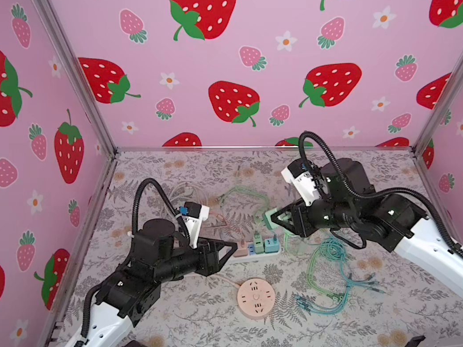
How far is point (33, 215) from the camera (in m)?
0.831
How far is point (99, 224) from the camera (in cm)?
103.3
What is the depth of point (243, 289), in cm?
87.5
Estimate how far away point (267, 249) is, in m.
0.913
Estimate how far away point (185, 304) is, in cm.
87.5
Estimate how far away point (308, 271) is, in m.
0.926
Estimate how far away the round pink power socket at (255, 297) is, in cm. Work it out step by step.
Edge pixels: (255, 278), (255, 316)
Actual size ≈ 9.6 cm
Apparent size = 316 - 278 = 38 px
Focal length ≈ 320 px
Depth = focal length × actual size / apparent size = 320 × 9.6 / 38 = 80.8 cm
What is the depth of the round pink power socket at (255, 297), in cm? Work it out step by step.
Edge pixels: (236, 297), (274, 297)
Actual size ≈ 10.1 cm
Apparent size = 274 - 236 = 38 px
Depth = focal length × actual size / apparent size = 320 × 10.1 / 38 = 85.1 cm
